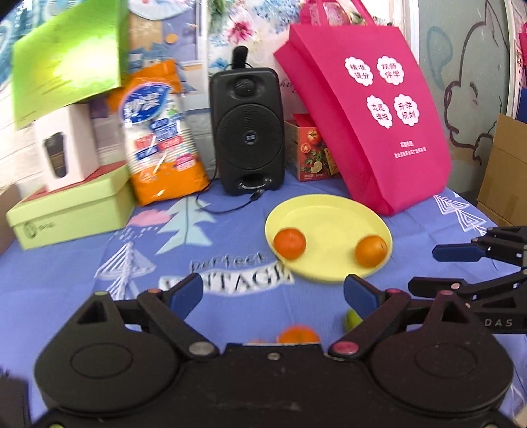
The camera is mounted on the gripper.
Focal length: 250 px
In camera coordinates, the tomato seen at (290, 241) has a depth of 30.2 centimetres.
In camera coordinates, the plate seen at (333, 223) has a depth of 37.9 centimetres.
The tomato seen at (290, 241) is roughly 4.1 centimetres across.
